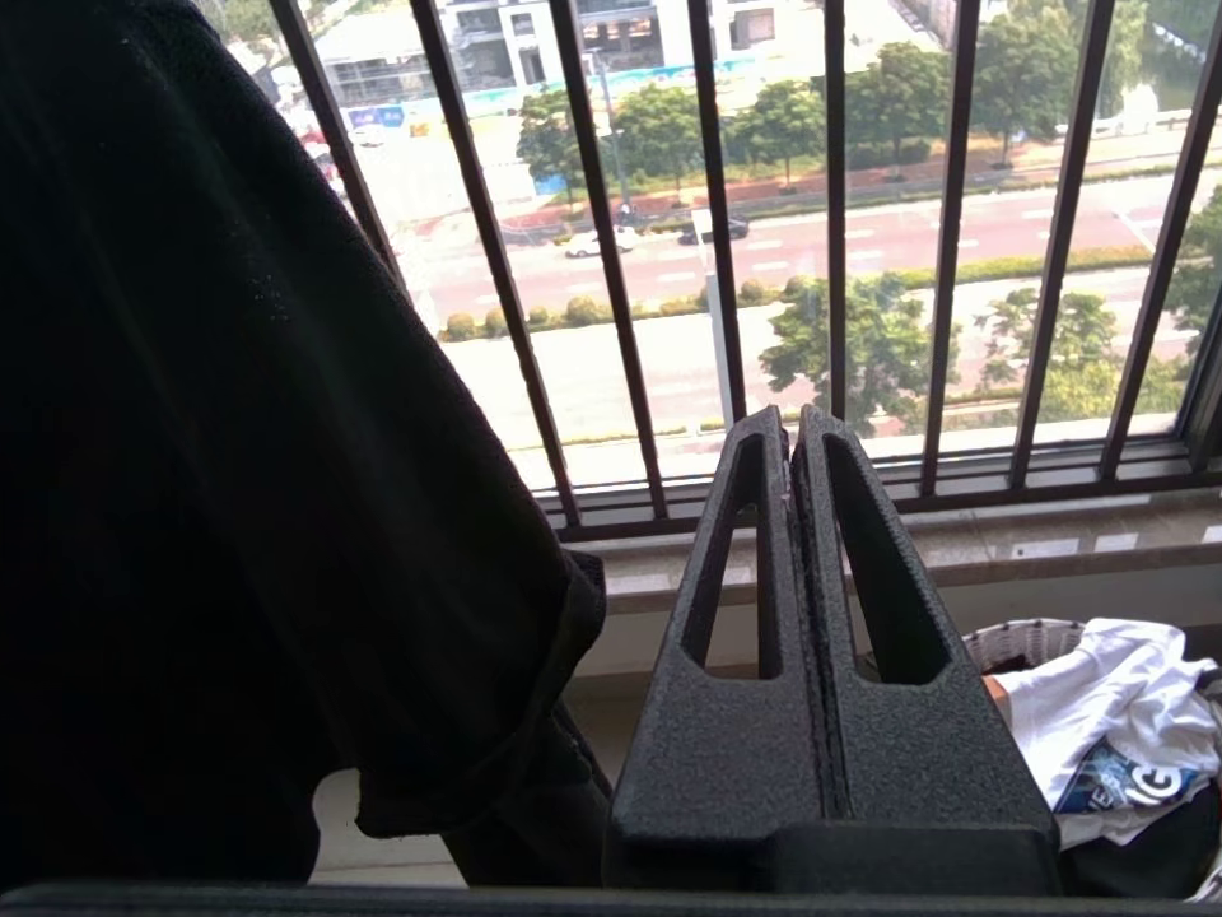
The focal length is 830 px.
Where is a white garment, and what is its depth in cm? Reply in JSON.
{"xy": [1113, 724], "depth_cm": 90.6}
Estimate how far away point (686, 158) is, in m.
0.924
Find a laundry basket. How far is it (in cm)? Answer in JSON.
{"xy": [1045, 638], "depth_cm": 101.7}
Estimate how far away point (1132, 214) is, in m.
0.975
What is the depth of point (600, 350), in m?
1.095
